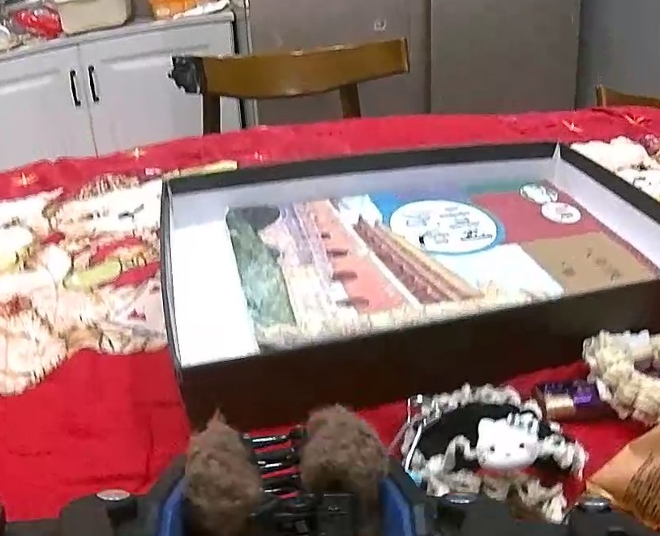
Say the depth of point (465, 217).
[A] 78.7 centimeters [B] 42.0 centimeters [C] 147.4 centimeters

[B] 42.0 centimeters

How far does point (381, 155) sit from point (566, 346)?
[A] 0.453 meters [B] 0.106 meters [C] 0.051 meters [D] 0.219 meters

[D] 0.219 meters

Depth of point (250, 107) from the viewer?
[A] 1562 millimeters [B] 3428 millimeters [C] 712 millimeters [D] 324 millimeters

[A] 1562 millimeters

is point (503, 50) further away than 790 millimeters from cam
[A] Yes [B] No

[A] Yes

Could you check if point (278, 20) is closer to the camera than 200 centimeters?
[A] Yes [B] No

[A] Yes

